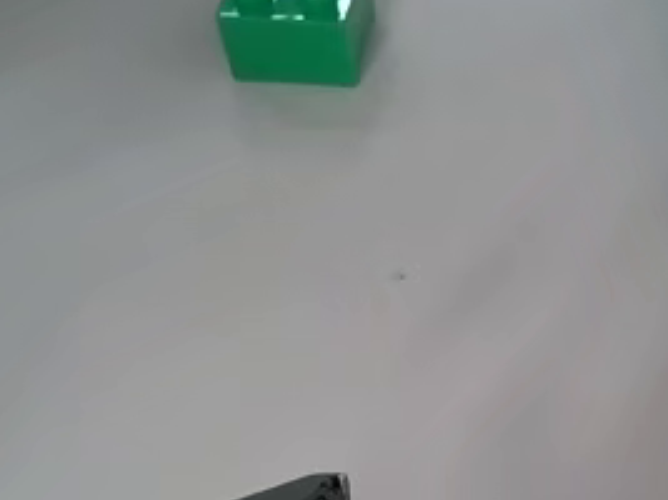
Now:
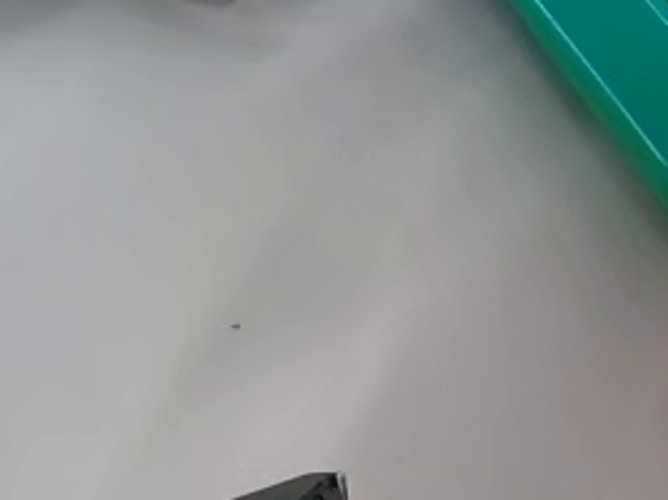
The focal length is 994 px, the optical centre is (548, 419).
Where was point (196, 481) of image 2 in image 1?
[336, 426]
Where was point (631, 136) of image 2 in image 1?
out of view
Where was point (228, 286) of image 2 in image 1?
[402, 234]
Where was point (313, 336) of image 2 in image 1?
[475, 296]
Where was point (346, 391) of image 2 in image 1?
[497, 358]
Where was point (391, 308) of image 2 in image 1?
[557, 279]
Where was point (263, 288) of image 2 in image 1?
[435, 241]
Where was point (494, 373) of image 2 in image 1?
[650, 362]
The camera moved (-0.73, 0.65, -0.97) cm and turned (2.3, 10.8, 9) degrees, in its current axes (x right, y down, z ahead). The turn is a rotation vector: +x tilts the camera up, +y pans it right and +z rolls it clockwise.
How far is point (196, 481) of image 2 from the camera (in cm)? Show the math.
Match in image 1: (336, 426)
Lens distortion: small
Without the rotation = (336, 426) rotated by (-2.3, -10.8, -9) degrees = (137, 518)
Disparity in x = 137 - 196 = -59 px
Pixels from centre = 137 - 548 = -411 px
Depth = (focal length * move right - pixels from centre * move ahead) / disparity = (994 * (-0.73) - (-411) * (-0.97)) / (-59) = (-725.62 - 398.67) / (-59) = -1124.29 / (-59) = 19.1 cm
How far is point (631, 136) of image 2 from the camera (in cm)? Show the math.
Match in image 1: out of view, so can't triangulate
Depth by eye ~ 21.6 cm
